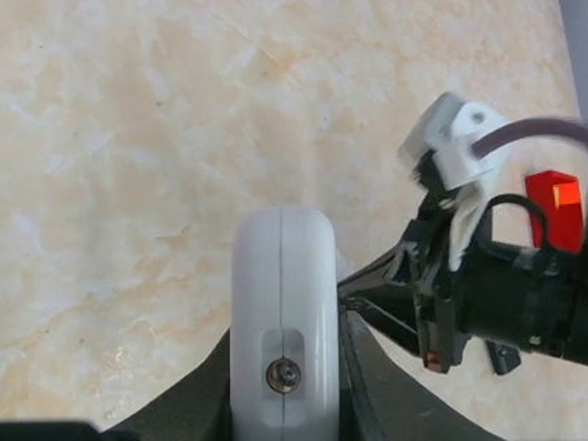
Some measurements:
Point [473, 94] appears at a camera distance of 0.66 m.
The estimated depth of point [342, 4] from the camera is 0.55 m.
Point [255, 383] lies at roughly 0.09 m from the camera.
The distance separating point [24, 354] and point [342, 4] is roughly 0.40 m.
Relative to the camera, point [18, 332] sits at a depth of 0.32 m.
In this photo, of point [24, 354] and point [358, 398], the more distant one is point [24, 354].
Point [66, 106] appears at a camera distance of 0.37 m.
